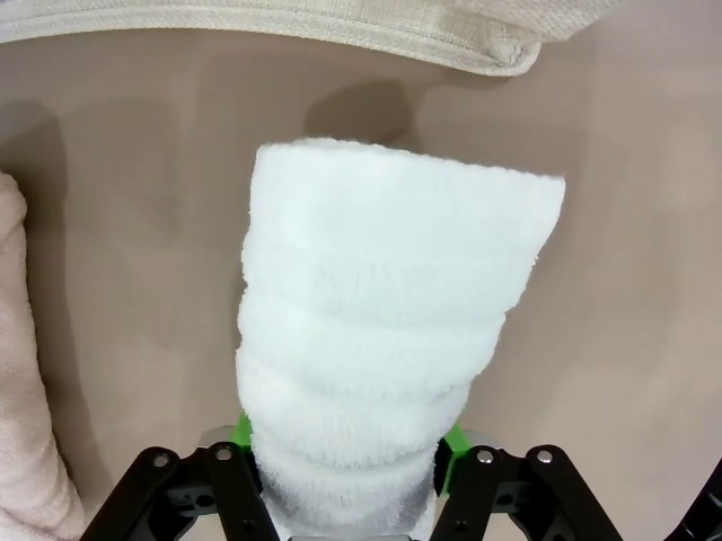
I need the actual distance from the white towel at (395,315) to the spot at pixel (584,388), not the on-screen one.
15.8 cm
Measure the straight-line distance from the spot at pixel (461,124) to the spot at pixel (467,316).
8.5 cm
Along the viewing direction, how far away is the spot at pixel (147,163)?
13.7 cm
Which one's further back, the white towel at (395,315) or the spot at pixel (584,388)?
the spot at pixel (584,388)
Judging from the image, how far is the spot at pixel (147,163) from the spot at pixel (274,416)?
10.7 cm
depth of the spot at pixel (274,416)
9.4 cm
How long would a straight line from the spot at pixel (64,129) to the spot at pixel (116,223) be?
4.8 cm
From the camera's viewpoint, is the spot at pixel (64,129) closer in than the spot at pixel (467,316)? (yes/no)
no
